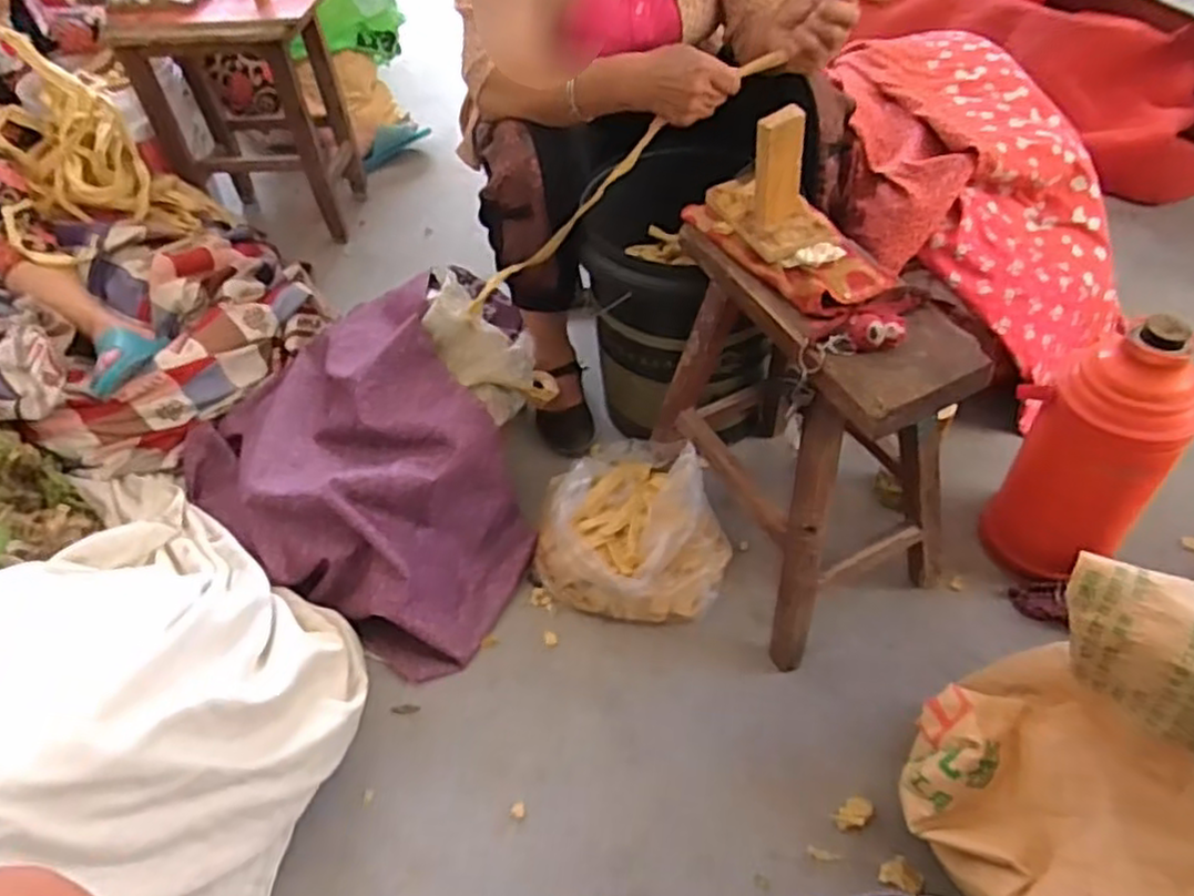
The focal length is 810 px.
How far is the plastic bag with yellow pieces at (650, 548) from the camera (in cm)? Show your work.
Opposite edges: (534, 554), (732, 554)
Actual size across the line of sight ≈ 27.3 cm
Size in pixels = 732 - 534 = 198 px
Distance from the camera = focal length * actual size / size in pixels = 810 * 27.3 / 198 = 111.7 cm
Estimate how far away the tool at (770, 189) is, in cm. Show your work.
Opposite edges: (769, 114), (816, 268)
Actual size across the line of sight ≈ 17.1 cm
Size in pixels = sqrt((816 - 769)^2 + (268 - 114)^2) = 161 px
Distance from the camera = focal length * actual size / size in pixels = 810 * 17.1 / 161 = 86.0 cm
